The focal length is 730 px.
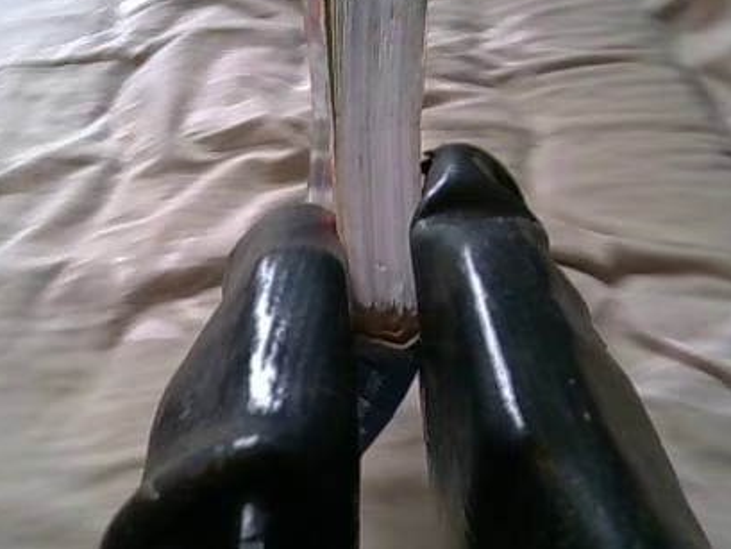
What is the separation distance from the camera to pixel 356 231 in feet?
0.266

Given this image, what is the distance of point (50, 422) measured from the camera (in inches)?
14.24

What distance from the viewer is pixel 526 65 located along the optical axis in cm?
55.5

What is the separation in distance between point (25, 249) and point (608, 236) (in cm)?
35.8

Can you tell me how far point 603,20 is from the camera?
584 mm

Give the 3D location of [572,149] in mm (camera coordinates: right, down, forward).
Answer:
(138, -84, 487)

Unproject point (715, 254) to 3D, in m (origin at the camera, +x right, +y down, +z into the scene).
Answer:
(0.198, -0.011, 0.407)

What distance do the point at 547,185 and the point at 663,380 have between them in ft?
0.520

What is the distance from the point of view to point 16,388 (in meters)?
0.377

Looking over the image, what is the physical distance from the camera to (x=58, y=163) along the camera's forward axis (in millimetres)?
501

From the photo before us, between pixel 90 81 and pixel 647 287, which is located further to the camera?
pixel 90 81

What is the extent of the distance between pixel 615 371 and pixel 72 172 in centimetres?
48.6

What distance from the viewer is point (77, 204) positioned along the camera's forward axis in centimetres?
47.2

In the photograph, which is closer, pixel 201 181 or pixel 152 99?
pixel 201 181

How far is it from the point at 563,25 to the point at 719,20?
135 mm

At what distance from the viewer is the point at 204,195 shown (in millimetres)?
469

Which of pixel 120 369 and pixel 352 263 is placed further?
pixel 120 369
